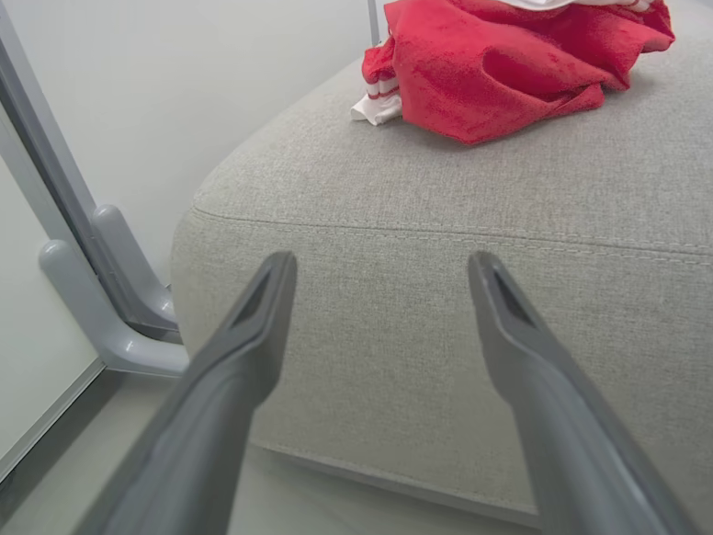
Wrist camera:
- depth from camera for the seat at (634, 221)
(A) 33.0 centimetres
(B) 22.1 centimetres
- B
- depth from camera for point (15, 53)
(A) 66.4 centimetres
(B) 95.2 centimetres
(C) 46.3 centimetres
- C
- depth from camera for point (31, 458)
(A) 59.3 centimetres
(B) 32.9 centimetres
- A
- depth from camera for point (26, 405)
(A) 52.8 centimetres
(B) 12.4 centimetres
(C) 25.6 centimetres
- A
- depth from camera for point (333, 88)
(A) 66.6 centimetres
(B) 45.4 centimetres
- B
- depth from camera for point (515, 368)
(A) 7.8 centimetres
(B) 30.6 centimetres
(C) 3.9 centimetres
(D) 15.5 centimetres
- A
